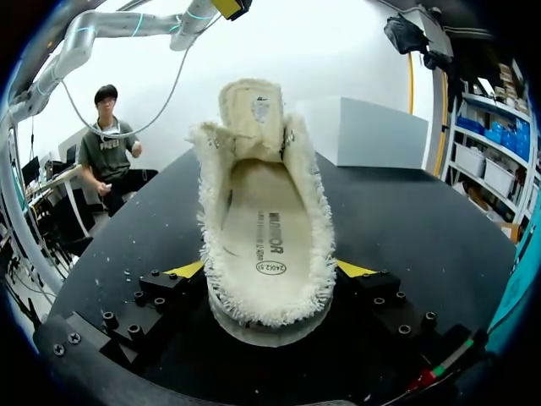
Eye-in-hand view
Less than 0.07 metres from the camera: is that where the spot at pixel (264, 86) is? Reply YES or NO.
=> NO.
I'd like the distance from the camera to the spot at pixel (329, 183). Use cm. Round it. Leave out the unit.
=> 26
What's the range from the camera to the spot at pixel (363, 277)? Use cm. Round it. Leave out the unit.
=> 8
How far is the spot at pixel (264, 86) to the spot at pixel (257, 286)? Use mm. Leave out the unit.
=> 133
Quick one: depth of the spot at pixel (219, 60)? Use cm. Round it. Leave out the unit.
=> 107
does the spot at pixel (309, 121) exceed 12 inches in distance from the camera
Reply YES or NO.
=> YES.
